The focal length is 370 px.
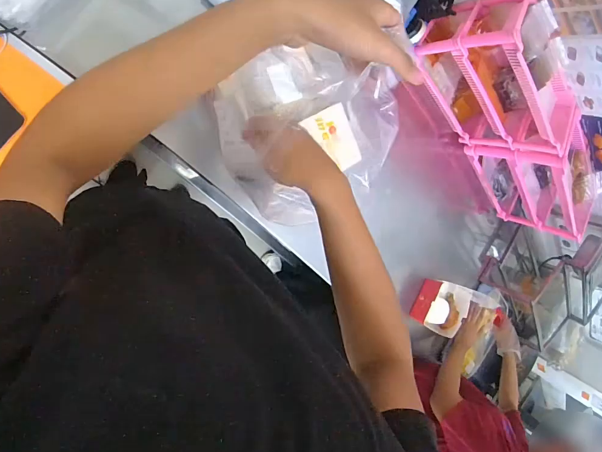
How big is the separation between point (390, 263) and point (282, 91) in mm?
580

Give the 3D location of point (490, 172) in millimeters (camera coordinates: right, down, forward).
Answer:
(588, -163, 1024)

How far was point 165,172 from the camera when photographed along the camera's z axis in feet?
4.800

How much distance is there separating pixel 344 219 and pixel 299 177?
2.72 inches

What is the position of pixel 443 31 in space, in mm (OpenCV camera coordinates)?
(392, -482, 809)

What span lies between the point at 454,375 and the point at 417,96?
75.0 cm

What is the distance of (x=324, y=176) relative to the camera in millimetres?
426

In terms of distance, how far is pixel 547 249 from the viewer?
1.393 m

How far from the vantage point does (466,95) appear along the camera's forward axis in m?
0.921

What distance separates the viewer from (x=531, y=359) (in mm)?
1611

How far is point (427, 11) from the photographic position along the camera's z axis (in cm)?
70.4

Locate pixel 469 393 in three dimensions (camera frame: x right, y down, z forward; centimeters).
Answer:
(48.1, 42.5, 86.4)

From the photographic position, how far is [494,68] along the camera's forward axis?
2.551 feet

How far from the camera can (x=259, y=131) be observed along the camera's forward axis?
1.520ft

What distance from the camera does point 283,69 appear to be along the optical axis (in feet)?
1.742
